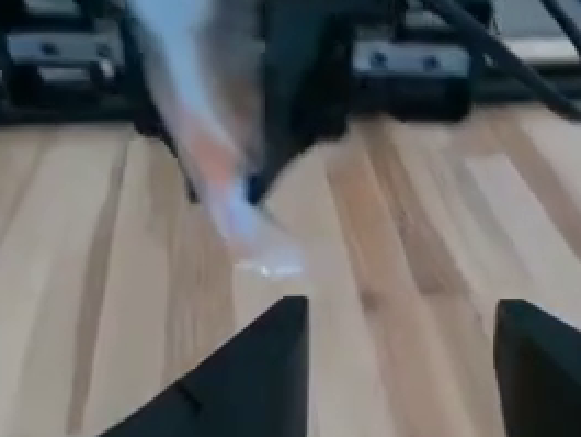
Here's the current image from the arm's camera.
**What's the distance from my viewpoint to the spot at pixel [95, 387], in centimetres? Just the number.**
43.9

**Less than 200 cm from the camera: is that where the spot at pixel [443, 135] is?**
Yes.

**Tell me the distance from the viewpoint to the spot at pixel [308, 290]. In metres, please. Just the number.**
0.512

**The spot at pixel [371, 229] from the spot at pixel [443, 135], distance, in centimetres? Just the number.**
18.0

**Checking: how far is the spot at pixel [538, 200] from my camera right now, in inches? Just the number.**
23.8

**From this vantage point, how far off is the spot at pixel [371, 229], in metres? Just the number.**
0.571

